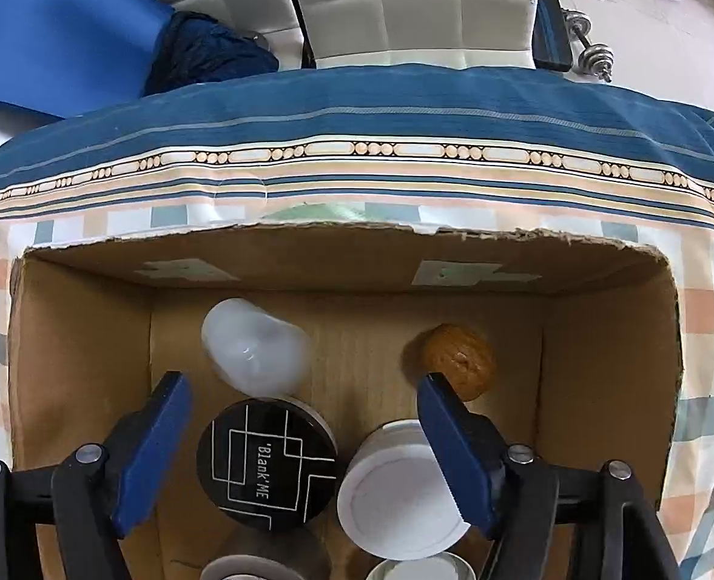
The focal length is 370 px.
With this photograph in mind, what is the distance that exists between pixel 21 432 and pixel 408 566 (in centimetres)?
21.1

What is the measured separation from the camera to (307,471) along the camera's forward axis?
17.2 centimetres

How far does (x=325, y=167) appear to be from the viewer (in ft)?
0.710

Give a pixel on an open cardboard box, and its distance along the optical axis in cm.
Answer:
(82, 370), 15.6 cm

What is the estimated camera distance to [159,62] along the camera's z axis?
528 millimetres

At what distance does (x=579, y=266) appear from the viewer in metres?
0.120

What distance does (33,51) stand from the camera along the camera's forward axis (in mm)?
320

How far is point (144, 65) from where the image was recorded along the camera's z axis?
514 mm

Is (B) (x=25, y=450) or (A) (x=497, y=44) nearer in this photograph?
(B) (x=25, y=450)

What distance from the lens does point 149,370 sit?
217mm

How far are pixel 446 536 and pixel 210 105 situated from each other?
1.009 feet

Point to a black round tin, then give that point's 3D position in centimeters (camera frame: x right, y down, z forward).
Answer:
[266, 464], at (-4.3, 8.9, 17.2)

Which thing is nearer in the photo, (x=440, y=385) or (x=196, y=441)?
(x=440, y=385)

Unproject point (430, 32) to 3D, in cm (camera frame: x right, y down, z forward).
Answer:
(14.5, -44.0, 52.9)

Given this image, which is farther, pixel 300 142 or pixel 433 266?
pixel 300 142

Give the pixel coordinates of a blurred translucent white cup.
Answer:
(255, 346)

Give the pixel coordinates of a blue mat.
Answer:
(33, 37)

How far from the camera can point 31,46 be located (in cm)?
31.2

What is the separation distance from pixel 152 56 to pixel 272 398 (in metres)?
0.682

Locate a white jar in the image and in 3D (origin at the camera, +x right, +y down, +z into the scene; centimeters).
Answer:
[397,499], at (2.2, 9.7, 15.5)

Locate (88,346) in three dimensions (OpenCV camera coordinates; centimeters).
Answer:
(-14.3, 3.2, 16.3)

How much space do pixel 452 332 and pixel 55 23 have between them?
705 mm
